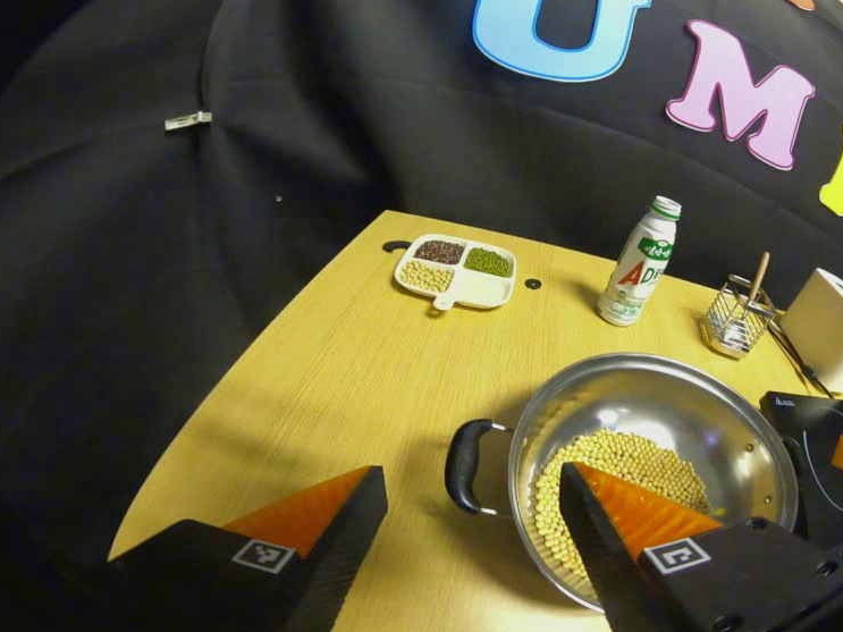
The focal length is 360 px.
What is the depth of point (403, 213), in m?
0.67
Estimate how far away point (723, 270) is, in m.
0.69
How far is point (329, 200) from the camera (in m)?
0.67
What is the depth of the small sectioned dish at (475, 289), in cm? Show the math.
Actual span ≈ 16.1 cm
Edge pixels: (399, 263), (513, 286)
Span in the image = √((513 - 399)² + (286 - 263)²) = 116 px
Distance = focal length · actual span / span in the image = 360 · 16.1 / 116 = 50.0 cm
